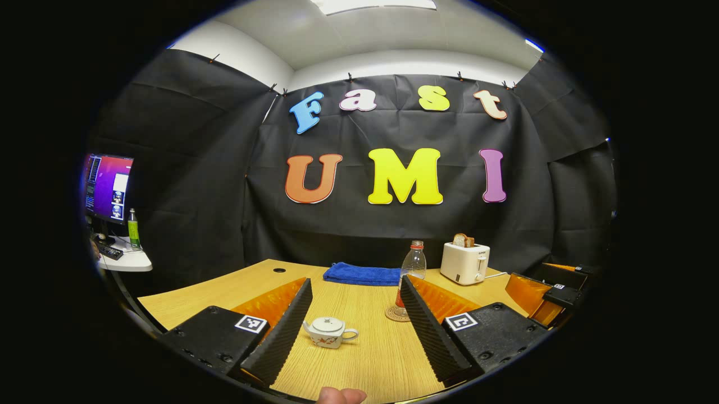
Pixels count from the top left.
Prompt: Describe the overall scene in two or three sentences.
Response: A wide fisheye view shows a light wooden table with a small teapot, a bottle, a blue cloth and a toaster on it, with black gripper jaws in the foreground. Behind the table, black fabric covers the walls and colorful letters spell out "Fast UMI". A lit monitor is visible at the left edge.

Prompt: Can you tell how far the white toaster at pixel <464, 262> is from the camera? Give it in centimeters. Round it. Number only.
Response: 49

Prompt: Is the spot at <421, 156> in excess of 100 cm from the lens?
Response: no

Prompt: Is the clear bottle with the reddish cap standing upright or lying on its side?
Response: The bottle is standing upright.

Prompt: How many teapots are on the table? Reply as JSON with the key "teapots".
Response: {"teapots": 1}

